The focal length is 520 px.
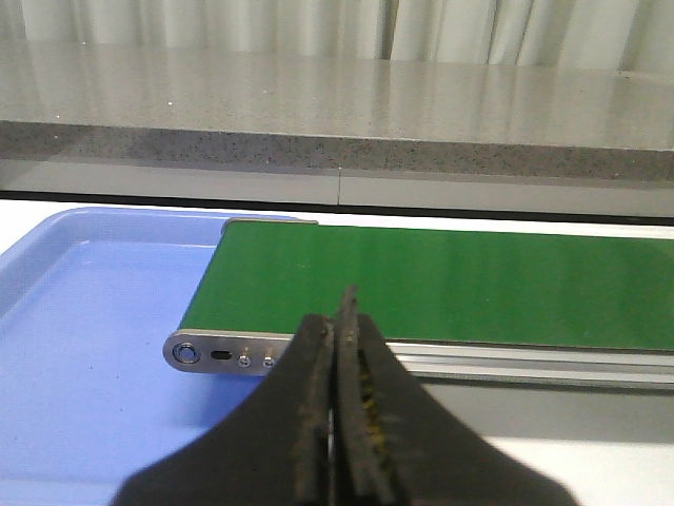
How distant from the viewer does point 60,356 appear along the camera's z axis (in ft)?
1.21

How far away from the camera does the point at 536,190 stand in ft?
2.03

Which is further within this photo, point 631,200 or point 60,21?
point 60,21

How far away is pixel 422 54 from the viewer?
113.0 cm

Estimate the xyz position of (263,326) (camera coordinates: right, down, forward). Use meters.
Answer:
(-0.044, 0.057, 0.307)

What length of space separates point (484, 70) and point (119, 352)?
892 millimetres

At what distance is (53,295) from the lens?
1.431 ft

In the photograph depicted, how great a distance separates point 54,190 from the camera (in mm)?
610

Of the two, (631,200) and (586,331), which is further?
(631,200)

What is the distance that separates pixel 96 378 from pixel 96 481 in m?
0.08

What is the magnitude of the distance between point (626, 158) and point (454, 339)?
41.6 cm

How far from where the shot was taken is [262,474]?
0.201 ft

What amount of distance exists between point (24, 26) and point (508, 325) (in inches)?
42.69

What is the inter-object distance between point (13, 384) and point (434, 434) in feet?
1.19

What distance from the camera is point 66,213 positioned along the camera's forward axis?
0.51 m

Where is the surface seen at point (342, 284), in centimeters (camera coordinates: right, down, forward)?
(0.3, 3.7, 35.5)

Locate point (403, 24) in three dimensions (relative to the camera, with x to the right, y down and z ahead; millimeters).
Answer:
(139, -432, 1095)

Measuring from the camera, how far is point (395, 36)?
1.10 metres

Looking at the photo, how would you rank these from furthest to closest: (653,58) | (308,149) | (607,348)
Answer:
(653,58), (308,149), (607,348)

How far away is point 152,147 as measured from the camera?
583 mm

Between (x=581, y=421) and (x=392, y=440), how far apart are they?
33.1cm

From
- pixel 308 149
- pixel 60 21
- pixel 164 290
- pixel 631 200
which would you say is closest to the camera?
pixel 164 290

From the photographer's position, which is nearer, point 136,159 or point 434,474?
point 434,474
